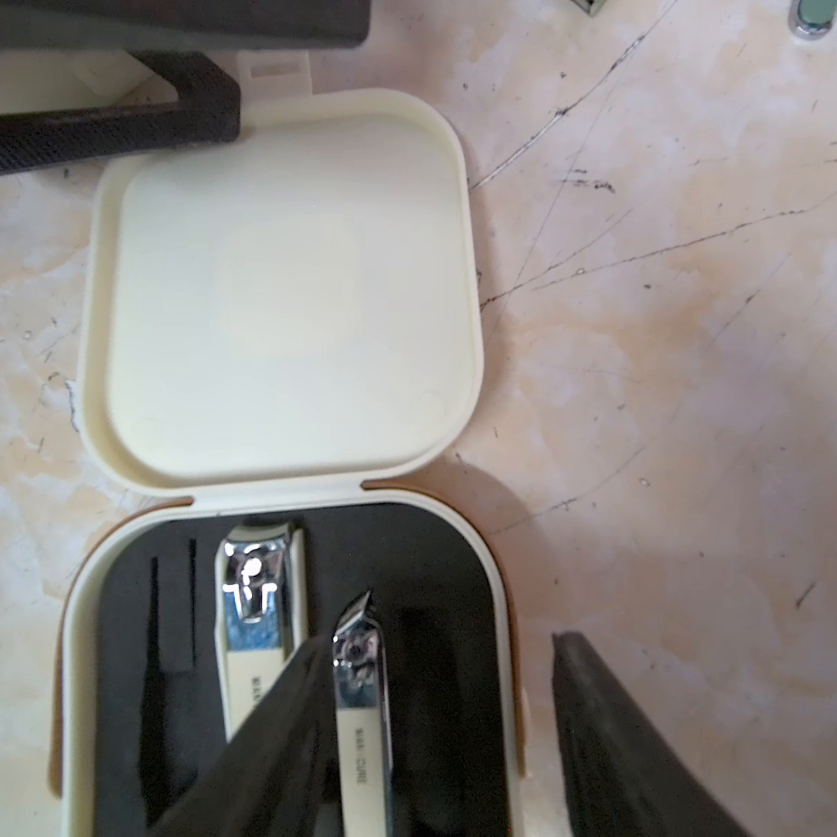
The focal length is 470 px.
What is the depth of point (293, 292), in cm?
13.9
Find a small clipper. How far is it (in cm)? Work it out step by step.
Location: (360, 643)
Endpoints: (336, 716), (387, 713)
Size in pixels = √((387 - 336)² + (716 - 713)²) = 51 px
Actual size ≈ 1.3 cm
Distance = focal length × actual size / size in pixels = 470 × 1.3 / 51 = 12.0 cm
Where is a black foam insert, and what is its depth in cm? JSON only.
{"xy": [388, 547], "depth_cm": 12.4}
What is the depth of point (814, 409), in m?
0.13
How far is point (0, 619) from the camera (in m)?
0.13
